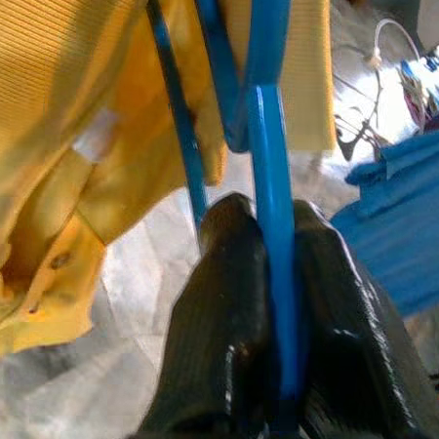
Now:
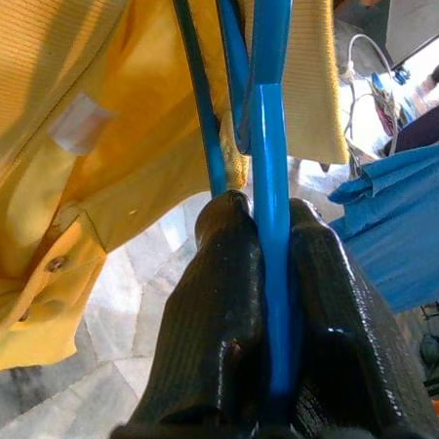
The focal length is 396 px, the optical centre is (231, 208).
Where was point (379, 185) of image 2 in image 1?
[394, 167]
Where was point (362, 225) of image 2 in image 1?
[376, 208]
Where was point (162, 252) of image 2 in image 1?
[181, 235]
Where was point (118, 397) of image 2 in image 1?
[139, 371]
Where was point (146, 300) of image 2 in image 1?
[166, 281]
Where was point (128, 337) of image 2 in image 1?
[148, 315]
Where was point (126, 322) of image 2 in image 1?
[147, 301]
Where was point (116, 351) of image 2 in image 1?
[137, 328]
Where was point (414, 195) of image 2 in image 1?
[429, 179]
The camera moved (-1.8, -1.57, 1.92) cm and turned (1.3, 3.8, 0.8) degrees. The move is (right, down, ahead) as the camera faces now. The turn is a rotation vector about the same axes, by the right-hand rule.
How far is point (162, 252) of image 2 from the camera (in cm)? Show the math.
Match in image 1: (181, 235)
Lens distortion: small
Without the rotation = (181, 235) rotated by (-1.3, -3.8, -0.8) degrees = (154, 245)
Parallax in x = 154 - 162 = -8 px, too small to triangulate
Depth ≈ 103.6 cm
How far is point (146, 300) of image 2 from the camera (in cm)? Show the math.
Match in image 1: (166, 281)
Lens distortion: small
Without the rotation = (166, 281) rotated by (-1.3, -3.8, -0.8) degrees = (139, 292)
Parallax in y = 292 - 300 = -8 px, too small to triangulate
Depth ≈ 95.3 cm
